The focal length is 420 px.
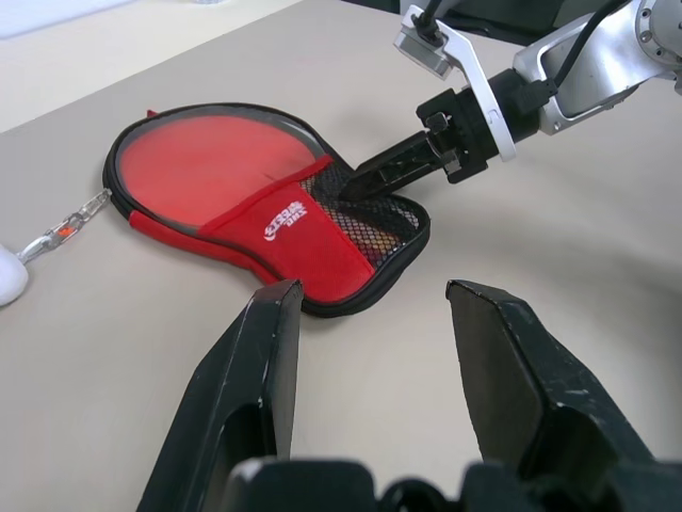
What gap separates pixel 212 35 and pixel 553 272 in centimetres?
51.0

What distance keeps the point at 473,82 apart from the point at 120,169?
265 mm

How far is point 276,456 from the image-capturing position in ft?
0.216

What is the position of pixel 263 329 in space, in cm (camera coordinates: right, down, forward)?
(-1.3, 1.2, 7.2)

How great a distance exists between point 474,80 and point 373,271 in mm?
133

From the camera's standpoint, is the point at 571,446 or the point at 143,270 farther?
the point at 143,270

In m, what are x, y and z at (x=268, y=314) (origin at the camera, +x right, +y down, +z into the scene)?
(-0.013, 0.010, 0.075)

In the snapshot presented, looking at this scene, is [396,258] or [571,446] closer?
[571,446]

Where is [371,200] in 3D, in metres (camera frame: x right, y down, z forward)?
(0.022, -0.043, 0.314)

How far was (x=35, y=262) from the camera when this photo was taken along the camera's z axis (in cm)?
27.7

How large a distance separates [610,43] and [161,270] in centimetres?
31.1

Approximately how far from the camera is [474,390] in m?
0.086

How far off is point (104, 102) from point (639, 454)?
19.08 inches

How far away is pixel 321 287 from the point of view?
258 millimetres

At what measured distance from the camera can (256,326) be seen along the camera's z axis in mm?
72

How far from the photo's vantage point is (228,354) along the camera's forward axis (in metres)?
0.068

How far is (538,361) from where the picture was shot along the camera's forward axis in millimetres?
66

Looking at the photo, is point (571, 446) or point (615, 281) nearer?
point (571, 446)

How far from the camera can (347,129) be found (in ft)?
1.362

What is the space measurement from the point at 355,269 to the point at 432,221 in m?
0.108

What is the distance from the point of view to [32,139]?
1.190 ft
